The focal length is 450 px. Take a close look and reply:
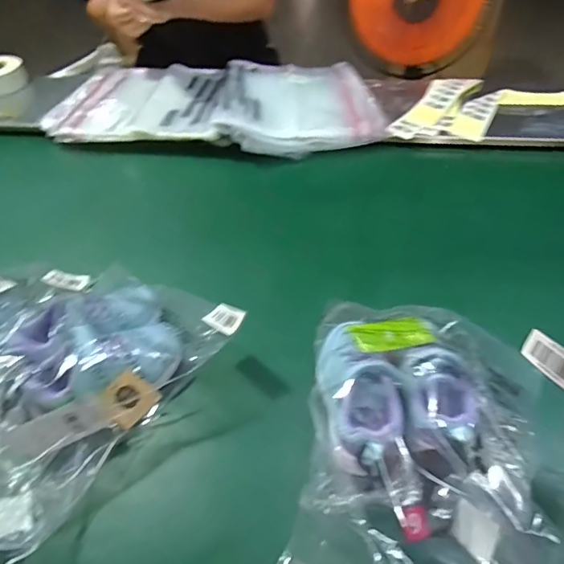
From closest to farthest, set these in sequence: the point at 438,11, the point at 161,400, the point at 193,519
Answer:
the point at 193,519 < the point at 161,400 < the point at 438,11

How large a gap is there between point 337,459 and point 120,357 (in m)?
0.227

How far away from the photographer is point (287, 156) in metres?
0.783

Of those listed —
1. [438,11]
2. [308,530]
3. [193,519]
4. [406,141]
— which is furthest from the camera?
[438,11]

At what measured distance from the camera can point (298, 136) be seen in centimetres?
78.4

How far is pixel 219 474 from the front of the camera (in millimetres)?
419

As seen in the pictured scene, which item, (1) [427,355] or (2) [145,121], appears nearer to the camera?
(1) [427,355]

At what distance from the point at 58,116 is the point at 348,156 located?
22.09 inches

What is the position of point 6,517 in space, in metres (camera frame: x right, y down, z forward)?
(-0.230, 0.196, 0.378)

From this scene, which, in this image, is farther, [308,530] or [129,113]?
[129,113]

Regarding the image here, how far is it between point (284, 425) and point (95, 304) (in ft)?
0.793

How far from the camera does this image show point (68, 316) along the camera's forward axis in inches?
18.35

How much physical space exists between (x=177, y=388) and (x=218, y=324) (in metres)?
0.078

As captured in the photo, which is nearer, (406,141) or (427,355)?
(427,355)

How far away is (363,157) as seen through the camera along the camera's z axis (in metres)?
0.793

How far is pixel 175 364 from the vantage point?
1.580 ft

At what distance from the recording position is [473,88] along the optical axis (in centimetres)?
88.0

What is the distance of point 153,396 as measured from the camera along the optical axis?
1.492 feet

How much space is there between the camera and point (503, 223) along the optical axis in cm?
83.1

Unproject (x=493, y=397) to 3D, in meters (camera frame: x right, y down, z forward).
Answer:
(0.203, 0.110, 0.433)

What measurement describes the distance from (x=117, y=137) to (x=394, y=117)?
506mm

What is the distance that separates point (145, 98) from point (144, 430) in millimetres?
677

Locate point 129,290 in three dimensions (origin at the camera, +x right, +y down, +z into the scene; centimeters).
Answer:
(-17.8, 1.0, 52.8)
